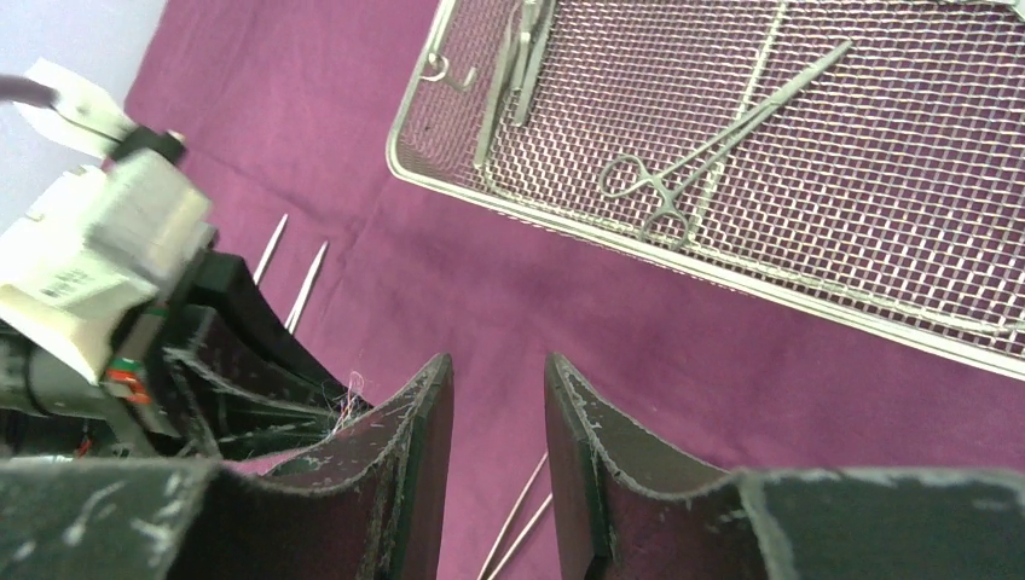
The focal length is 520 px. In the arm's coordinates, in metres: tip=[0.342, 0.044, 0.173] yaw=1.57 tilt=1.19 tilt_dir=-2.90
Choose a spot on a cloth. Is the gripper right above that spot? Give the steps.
Cloth: pixel (759, 383)
Going straight down, the gripper lands at: (648, 396)
Gap right in the picture ≈ 0.056 m
Gap up in the picture ≈ 0.005 m
Picture right, in the arm's axes = (cos(yaw), sin(yaw)) = (cos(1.57), sin(1.57)) = (0.001, 1.000)
Picture up, in the arm's axes = (-sin(yaw), cos(yaw)) = (-1.000, 0.001)
Move = gap right × picture right + gap up × picture up = 0.056 × (0.001, 1.000) + 0.005 × (-1.000, 0.001) = (-0.005, 0.056) m
New position = tip + move = (0.342, 0.044) + (-0.005, 0.056) = (0.337, 0.100) m
Distance to move = √((-0.005)² + 0.056²) = 0.056 m
Lined up (within 0.02 m)? 0.056 ≥ 0.02, so no
